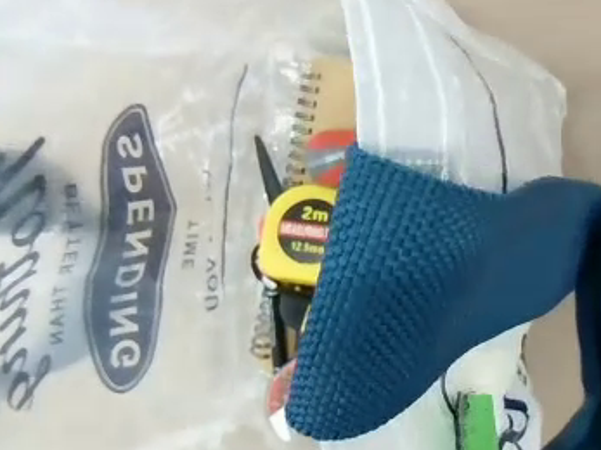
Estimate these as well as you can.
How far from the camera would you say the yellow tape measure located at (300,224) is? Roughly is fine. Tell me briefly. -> Approximately 343 millimeters.
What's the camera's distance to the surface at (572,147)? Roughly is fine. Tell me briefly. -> Depth: 331 millimeters.
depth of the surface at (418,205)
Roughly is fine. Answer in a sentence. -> It's about 84 millimeters away.
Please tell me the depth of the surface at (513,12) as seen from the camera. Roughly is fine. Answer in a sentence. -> The surface at (513,12) sits about 338 millimeters away.
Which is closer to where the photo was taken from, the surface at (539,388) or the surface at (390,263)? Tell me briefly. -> the surface at (390,263)
